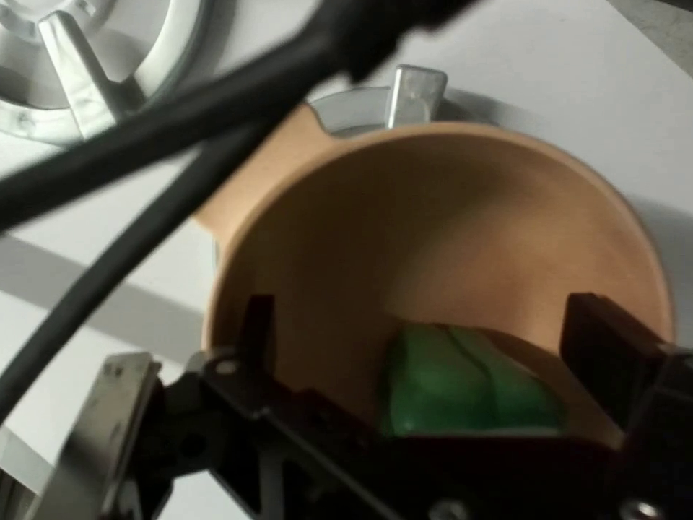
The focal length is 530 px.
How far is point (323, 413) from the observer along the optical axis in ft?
0.297

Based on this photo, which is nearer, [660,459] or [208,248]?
[660,459]

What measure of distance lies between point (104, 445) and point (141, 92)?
0.154 meters

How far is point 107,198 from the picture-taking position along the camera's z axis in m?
0.222

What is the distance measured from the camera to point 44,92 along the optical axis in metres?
0.215

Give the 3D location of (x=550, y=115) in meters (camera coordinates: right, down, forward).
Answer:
(0.075, -0.053, 0.199)

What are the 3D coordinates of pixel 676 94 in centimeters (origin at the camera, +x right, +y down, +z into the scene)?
(11.8, -5.9, 19.4)

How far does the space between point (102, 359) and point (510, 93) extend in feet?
0.673

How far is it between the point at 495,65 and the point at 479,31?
14mm

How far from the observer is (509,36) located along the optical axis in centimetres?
19.6

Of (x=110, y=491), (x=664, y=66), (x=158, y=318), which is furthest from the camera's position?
(x=158, y=318)

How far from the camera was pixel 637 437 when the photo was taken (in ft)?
0.285

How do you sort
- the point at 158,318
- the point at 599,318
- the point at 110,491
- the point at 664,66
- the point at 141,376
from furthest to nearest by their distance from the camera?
the point at 158,318, the point at 664,66, the point at 599,318, the point at 141,376, the point at 110,491

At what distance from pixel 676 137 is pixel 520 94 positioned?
57 millimetres

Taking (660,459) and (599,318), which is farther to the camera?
(599,318)

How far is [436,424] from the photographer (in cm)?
13.8

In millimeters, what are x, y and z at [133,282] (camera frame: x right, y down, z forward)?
(-93, 10, 228)

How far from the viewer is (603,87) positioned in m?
0.196

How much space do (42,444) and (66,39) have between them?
7.21 inches

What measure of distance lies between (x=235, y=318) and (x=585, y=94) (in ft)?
0.491

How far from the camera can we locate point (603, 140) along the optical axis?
7.84 inches

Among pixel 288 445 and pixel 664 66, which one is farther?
pixel 664 66

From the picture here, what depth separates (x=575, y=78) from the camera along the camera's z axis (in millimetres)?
196
